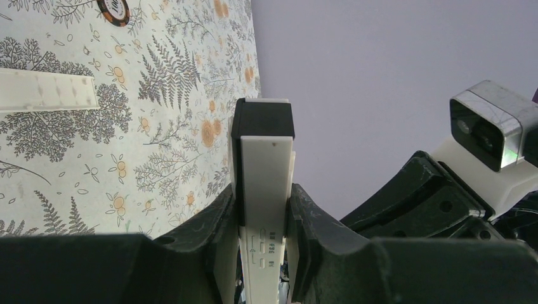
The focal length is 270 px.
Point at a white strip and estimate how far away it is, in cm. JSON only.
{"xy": [34, 91], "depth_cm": 19.6}
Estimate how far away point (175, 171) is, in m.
0.363
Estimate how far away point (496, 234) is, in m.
0.157
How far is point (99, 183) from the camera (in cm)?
24.7
